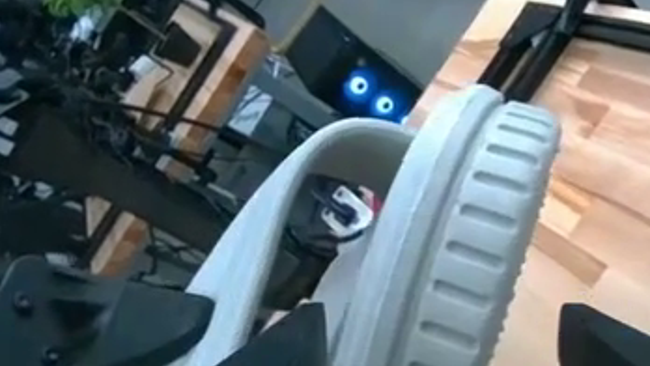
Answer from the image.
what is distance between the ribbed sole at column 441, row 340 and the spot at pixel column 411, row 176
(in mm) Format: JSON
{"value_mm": 28}
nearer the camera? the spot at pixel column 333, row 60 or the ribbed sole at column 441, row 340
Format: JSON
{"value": "ribbed sole at column 441, row 340"}
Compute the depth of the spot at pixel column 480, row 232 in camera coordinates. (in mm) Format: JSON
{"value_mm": 96}
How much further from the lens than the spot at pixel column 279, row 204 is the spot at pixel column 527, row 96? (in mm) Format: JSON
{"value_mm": 483}
